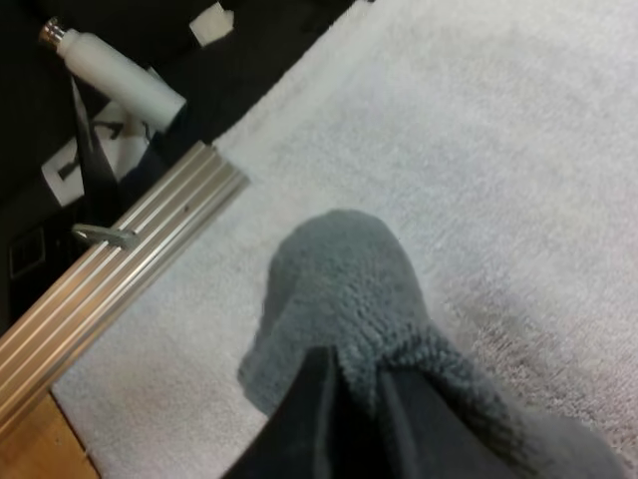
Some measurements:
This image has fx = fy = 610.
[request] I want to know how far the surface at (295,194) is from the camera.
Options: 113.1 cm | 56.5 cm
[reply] 56.5 cm
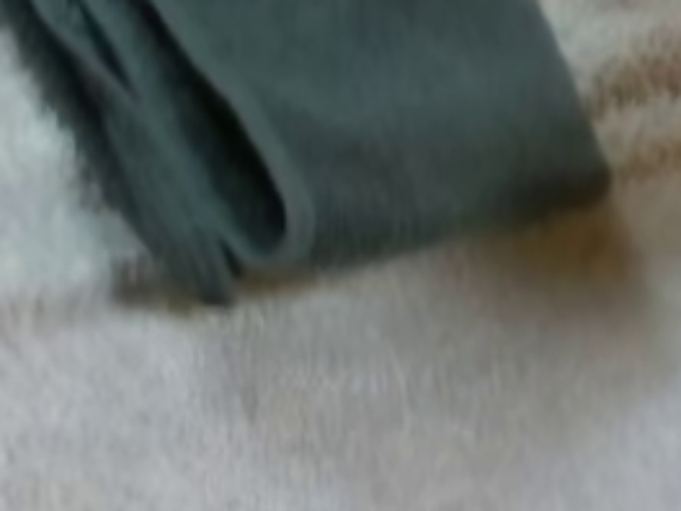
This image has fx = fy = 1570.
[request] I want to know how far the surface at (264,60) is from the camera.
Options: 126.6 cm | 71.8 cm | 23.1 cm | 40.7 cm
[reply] 40.7 cm
